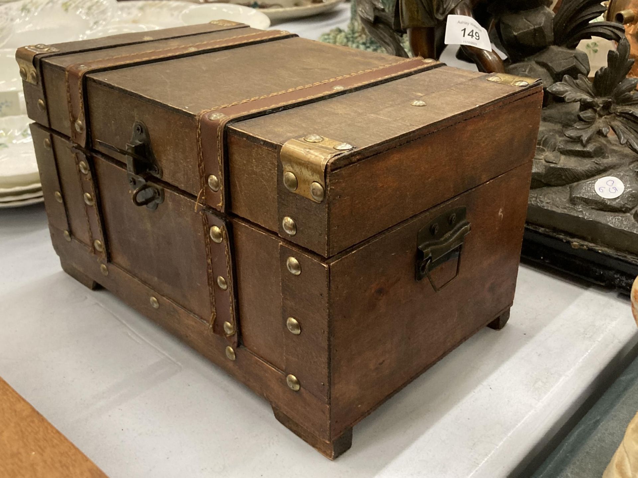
Estimate the distance that separates the metal latch near (141, 168) and the wooden foot of chest near (315, 439).
=> Around 26 centimeters
What's the depth to the wooden foot of chest near (315, 439)?
=> Around 76 centimeters
Report the depth value at the leather strap near (271, 103).
=> Around 75 centimeters
How much distance separates the camera from the metal latch near (141, 168)?
=> Around 79 centimeters
From the camera's point of view, is the chest lid near (269, 119) or the spot at pixel (56, 309) farther away?
=> The spot at pixel (56, 309)
